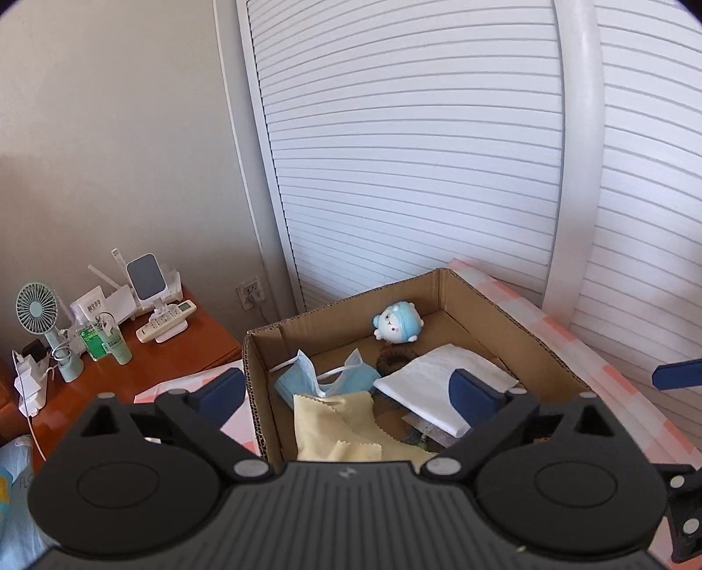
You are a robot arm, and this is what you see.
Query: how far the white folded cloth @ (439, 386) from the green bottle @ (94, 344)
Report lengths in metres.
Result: Estimated: 0.623 m.
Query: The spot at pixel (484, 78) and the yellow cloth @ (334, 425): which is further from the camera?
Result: Farther: the spot at pixel (484, 78)
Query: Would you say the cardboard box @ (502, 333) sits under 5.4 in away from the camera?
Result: No
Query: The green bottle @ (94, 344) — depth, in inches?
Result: Approximately 19.7 in.
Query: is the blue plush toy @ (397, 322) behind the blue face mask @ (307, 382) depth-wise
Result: Yes
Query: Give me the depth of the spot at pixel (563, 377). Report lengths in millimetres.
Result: Roughly 228 mm.
